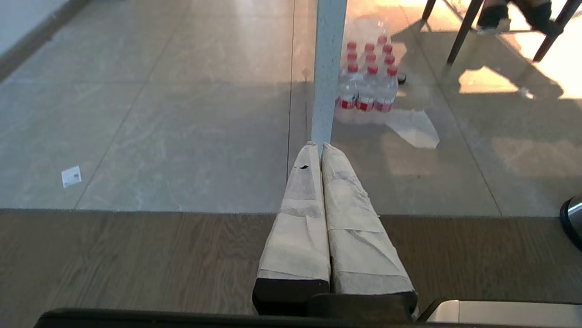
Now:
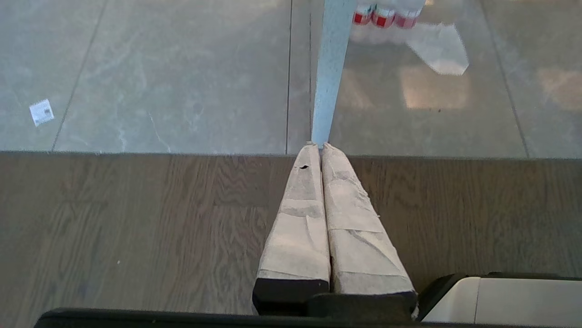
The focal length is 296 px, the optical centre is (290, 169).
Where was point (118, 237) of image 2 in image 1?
[124, 288]
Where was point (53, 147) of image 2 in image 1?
[76, 206]
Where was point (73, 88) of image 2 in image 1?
[102, 157]
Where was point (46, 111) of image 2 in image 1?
[75, 175]
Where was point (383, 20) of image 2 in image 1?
[365, 105]
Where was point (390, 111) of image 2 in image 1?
[376, 177]
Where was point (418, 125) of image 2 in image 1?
[401, 188]
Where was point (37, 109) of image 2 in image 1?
[68, 173]
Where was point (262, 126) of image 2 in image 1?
[264, 189]
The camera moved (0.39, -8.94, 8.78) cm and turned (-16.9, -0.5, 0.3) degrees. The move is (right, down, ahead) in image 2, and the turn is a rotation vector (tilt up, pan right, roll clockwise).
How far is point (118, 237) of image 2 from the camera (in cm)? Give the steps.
In image 1: (124, 288)
Lens distortion: small
Without the rotation = (124, 288) rotated by (16.9, 0.5, -0.3) degrees = (139, 195)
Disparity in y = 195 − 237 = -42 px
Pixels from centre = 195 − 169 = 26 px
Depth = (focal length × move down − pixels from centre × move ahead) ÷ disparity = (296 × (-8.94) − 26 × 8.78) ÷ (-42) = (-2646.24 − 228.28) ÷ (-42) = -2874.52 ÷ (-42) = 68.4 cm
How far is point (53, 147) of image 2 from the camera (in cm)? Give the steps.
In image 1: (76, 206)
Lens distortion: small
Without the rotation = (76, 206) rotated by (16.9, 0.5, -0.3) degrees = (79, 119)
Disparity in y = 119 − 147 = -28 px
Pixels from centre = 119 − 169 = -50 px
Depth = (focal length × move down − pixels from centre × move ahead) ÷ disparity = (296 × (-8.94) − (-50) × 8.78) ÷ (-28) = (-2646.24 − (-439)) ÷ (-28) = -2207.24 ÷ (-28) = 78.8 cm
